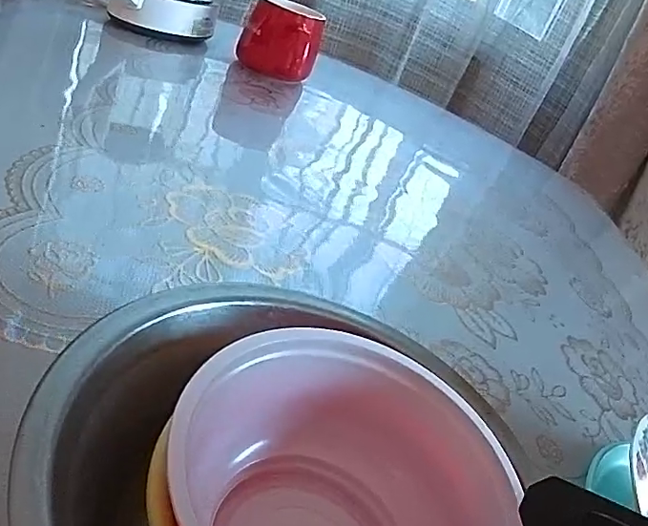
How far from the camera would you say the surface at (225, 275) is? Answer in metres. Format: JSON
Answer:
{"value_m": 0.305}
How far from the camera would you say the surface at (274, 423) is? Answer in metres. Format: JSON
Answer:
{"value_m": 0.182}
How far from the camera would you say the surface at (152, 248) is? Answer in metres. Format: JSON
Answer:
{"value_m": 0.296}
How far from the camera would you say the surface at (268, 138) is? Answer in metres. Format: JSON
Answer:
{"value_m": 0.492}
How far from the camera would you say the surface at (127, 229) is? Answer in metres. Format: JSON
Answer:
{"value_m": 0.302}
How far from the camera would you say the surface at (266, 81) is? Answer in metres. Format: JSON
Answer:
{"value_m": 0.641}
